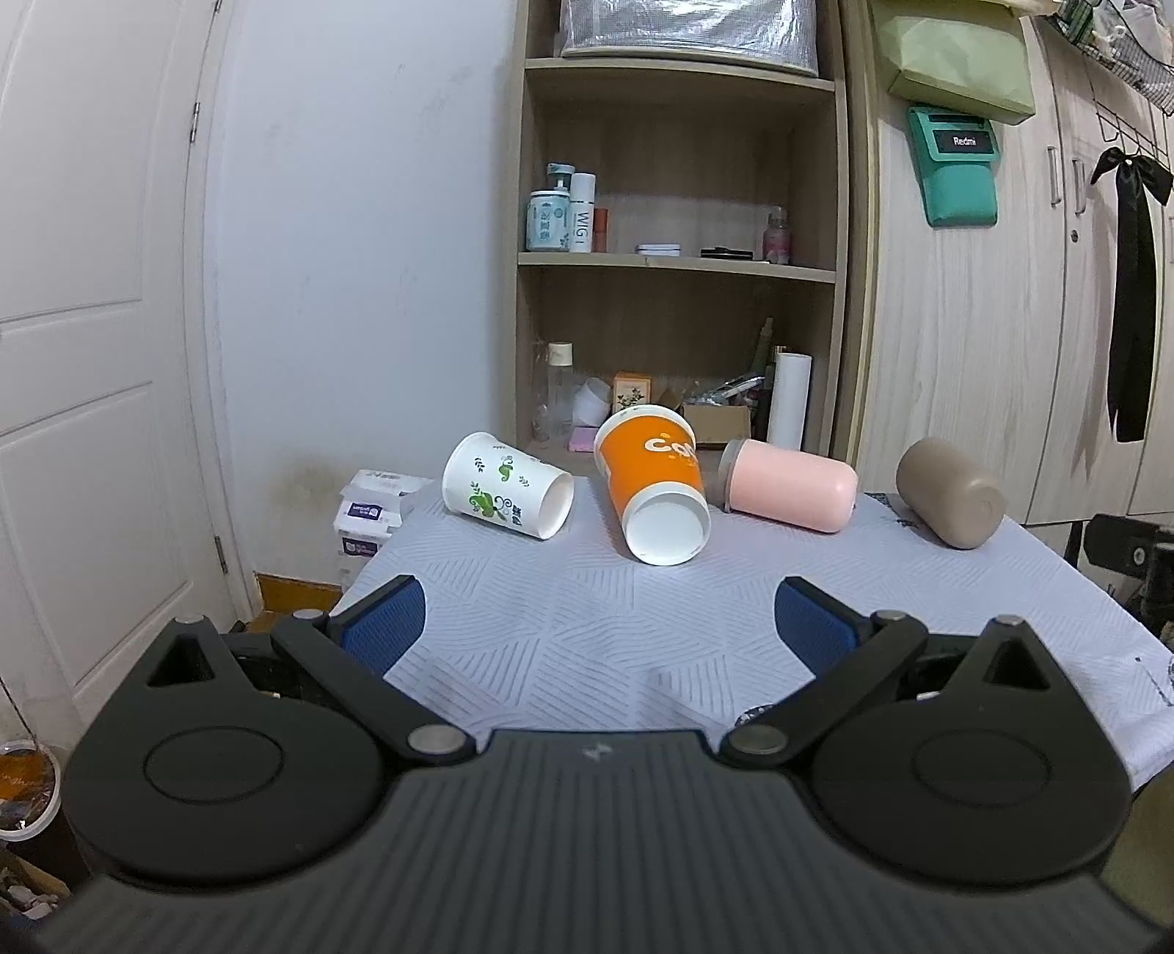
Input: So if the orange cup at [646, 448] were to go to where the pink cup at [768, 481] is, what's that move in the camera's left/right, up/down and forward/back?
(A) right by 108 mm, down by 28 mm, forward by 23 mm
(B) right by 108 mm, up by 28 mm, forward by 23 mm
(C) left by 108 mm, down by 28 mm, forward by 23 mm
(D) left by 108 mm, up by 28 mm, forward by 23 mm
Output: A
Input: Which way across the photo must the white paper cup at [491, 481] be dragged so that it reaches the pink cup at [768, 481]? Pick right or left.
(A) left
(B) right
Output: B
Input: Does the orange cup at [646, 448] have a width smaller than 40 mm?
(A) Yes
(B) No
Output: B
